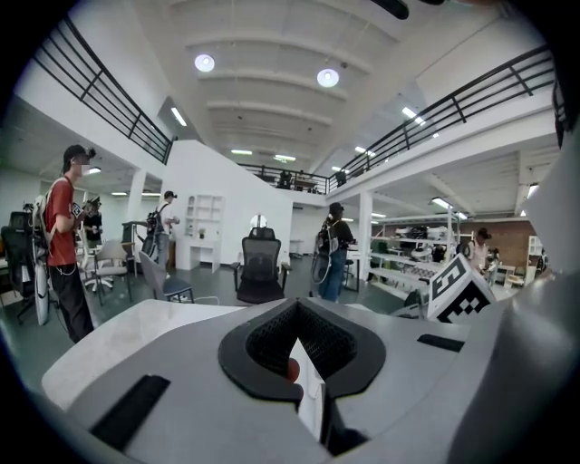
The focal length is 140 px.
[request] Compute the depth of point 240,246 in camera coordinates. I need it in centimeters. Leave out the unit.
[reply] 356.7
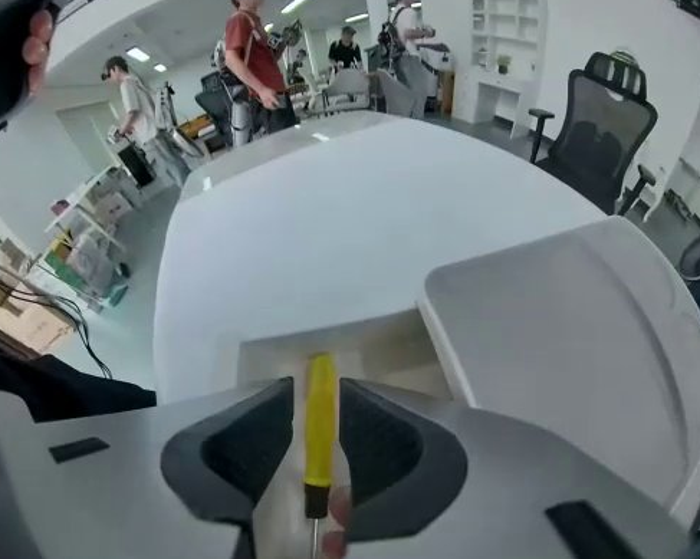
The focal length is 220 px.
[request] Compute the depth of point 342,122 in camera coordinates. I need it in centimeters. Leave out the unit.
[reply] 56.3
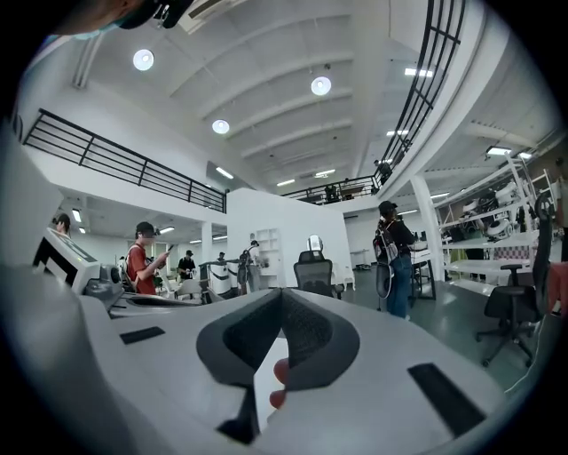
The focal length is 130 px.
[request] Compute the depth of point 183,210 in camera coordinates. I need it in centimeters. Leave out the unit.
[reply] 322.5
